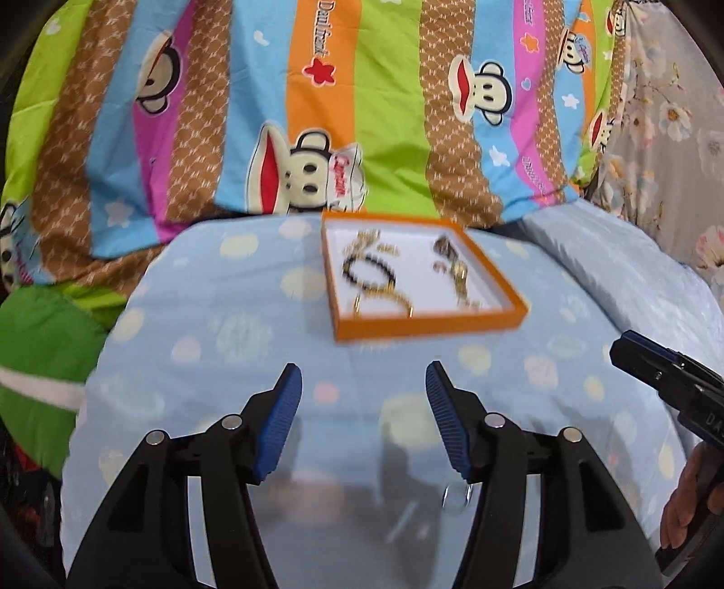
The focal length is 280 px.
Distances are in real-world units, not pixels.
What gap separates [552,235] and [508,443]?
0.533 meters

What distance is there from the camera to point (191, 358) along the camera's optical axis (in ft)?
0.654

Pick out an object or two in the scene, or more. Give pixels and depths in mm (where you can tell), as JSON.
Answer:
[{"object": "dotted blue pillow", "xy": [227, 363], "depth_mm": 205}, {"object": "black bead bracelet", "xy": [368, 264]}, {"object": "orange tray", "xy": [429, 325], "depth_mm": 243}, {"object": "striped cartoon-monkey blanket", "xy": [316, 113], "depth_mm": 417}, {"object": "green cloth", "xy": [41, 340]}]

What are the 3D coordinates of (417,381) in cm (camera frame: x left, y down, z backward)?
(-4.6, 7.2, -21.7)

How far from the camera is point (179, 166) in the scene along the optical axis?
39.5 centimetres

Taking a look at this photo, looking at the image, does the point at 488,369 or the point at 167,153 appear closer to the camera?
the point at 488,369

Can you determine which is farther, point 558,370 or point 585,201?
point 585,201

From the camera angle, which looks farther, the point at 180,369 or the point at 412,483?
the point at 180,369

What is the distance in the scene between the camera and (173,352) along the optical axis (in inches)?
7.85

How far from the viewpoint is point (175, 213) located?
405mm

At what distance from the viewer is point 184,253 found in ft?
1.000

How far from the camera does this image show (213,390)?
18.4 centimetres

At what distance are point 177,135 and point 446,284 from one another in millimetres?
544

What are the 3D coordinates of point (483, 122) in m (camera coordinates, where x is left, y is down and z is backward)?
(-0.290, -0.411, -0.527)

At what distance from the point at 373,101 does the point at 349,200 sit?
0.707ft

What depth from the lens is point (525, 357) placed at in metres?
0.249

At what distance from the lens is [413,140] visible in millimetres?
473

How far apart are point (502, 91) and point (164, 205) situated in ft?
2.649
